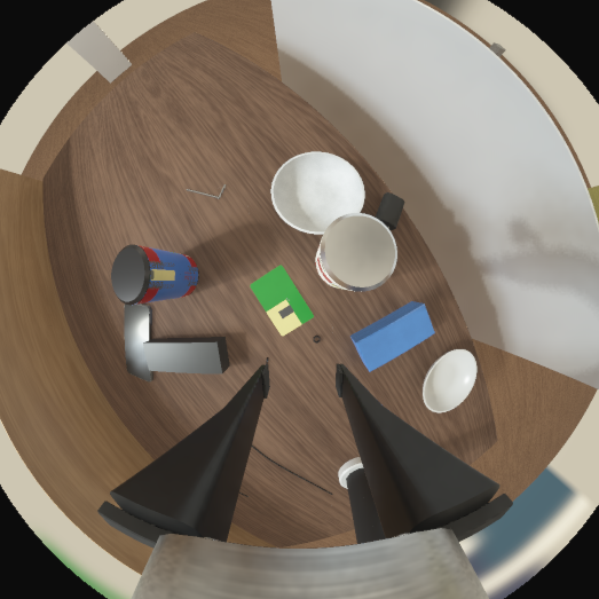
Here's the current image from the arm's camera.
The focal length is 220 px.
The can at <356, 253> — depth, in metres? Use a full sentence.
The range from the camera to the can at <356, 253> is 0.189 m.
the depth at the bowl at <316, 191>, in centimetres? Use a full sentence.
The camera sees the bowl at <316, 191> at a depth of 28.8 cm.
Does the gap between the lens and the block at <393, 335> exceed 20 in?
no
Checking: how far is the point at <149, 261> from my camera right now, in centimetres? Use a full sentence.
The point at <149, 261> is at a depth of 18.9 cm.
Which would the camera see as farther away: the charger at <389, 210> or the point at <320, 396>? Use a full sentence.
Between the charger at <389, 210> and the point at <320, 396>, the more distant from the lens is the point at <320, 396>.
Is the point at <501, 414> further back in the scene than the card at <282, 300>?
yes
